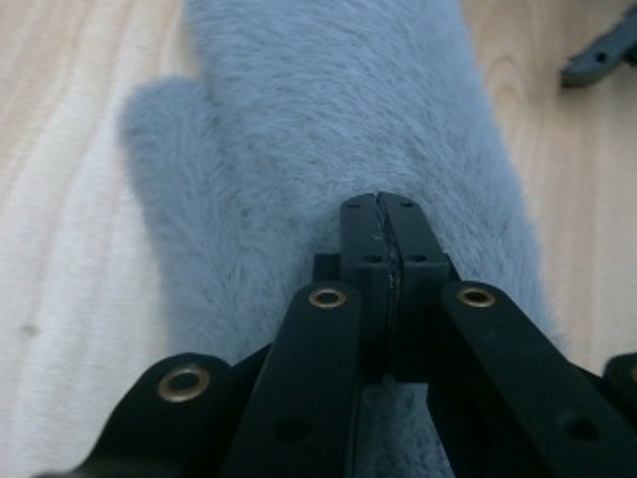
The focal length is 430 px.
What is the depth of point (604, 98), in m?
0.158
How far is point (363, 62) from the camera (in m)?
0.138
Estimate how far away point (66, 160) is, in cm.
12.5
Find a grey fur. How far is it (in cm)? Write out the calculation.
Position in the image: (333, 112)
Edges: (136, 187), (505, 155)
Span in the image = √((505 − 136)² + (187 − 155)²) = 370 px
True span ≈ 11.1 cm
Distance from the camera = focal length × true span ÷ span in the image = 430 × 11.1 ÷ 370 = 12.9 cm
